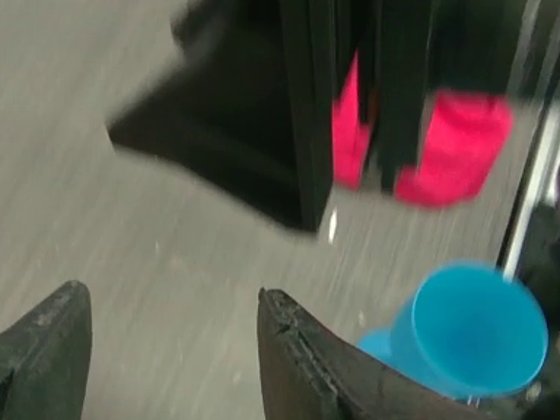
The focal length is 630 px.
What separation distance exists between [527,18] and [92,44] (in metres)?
0.574

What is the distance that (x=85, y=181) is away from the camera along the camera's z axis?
1.913 ft

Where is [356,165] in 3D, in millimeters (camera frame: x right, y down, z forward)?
(68, -41, 607)

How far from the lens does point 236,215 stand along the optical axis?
23.50 inches

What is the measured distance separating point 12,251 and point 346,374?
52.1 centimetres

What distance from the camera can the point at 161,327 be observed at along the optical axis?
54.4cm

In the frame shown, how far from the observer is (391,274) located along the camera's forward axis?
0.600m

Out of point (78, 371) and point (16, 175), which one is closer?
point (78, 371)

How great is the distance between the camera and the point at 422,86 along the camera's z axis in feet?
0.500

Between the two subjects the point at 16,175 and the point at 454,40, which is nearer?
the point at 454,40

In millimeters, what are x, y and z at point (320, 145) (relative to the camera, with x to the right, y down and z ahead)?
(9, -16, 162)

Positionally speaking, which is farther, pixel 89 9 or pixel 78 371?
pixel 89 9

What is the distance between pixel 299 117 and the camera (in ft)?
0.510

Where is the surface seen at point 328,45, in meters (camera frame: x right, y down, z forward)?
(0.009, -0.034, 0.133)

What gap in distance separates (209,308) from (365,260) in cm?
15.3

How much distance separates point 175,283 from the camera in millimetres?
562

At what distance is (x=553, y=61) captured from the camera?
0.149 metres

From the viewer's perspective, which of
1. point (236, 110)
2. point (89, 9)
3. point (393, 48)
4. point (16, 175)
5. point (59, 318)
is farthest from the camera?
point (89, 9)

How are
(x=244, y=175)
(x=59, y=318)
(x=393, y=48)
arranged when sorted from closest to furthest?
(x=59, y=318), (x=393, y=48), (x=244, y=175)

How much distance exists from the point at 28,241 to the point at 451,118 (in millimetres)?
415

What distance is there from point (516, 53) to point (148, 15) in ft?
1.910

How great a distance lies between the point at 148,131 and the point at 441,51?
92mm

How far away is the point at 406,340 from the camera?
420mm
